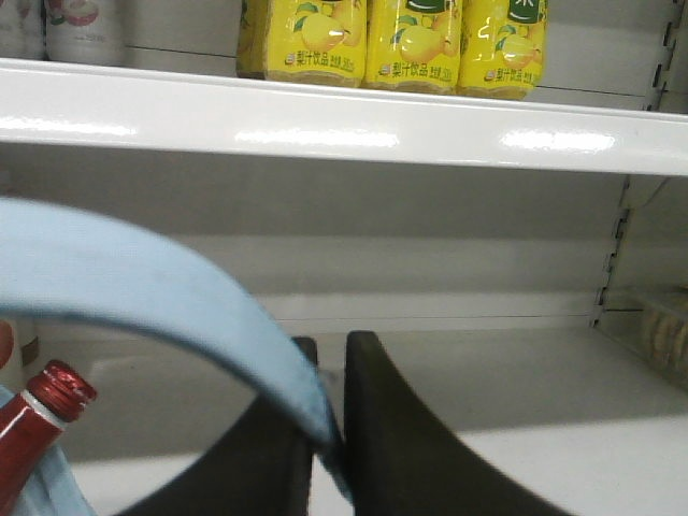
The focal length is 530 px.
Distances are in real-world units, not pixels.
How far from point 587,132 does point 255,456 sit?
9.98 inches

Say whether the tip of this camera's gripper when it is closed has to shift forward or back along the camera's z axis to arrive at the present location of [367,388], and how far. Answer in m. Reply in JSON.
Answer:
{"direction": "back", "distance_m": 0.030}

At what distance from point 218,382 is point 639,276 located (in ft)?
1.917

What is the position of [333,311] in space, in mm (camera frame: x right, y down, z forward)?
(5, 95, 663)

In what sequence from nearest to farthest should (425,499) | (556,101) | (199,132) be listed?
(425,499), (199,132), (556,101)

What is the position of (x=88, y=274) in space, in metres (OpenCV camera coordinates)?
(-0.033, 0.005, 0.073)

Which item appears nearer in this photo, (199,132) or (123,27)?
(199,132)

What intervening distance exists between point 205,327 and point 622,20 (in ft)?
2.319

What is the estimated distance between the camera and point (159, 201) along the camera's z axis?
581mm

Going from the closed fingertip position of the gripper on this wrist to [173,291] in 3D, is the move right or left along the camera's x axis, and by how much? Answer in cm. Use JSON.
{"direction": "left", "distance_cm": 2.3}

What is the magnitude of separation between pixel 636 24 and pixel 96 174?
63.9 cm

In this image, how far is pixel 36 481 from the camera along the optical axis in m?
0.229

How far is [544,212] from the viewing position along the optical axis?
68.2 centimetres

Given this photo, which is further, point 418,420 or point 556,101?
point 556,101

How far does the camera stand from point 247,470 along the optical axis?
67 mm

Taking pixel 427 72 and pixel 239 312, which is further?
pixel 427 72

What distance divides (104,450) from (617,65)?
684 millimetres

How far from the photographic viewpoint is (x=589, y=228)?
27.71 inches

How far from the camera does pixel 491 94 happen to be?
347 millimetres

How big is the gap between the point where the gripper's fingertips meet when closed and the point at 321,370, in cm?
48.5

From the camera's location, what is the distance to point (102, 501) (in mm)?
399

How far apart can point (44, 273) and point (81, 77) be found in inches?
6.55

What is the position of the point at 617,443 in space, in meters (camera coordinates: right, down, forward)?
(0.272, 0.196, 0.505)

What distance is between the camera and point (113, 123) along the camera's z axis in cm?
21.5

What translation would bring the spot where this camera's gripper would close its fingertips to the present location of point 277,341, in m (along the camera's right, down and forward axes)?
(-0.008, -0.013, -0.036)

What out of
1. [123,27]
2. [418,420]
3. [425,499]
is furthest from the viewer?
[123,27]

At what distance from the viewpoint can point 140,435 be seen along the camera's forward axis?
469mm
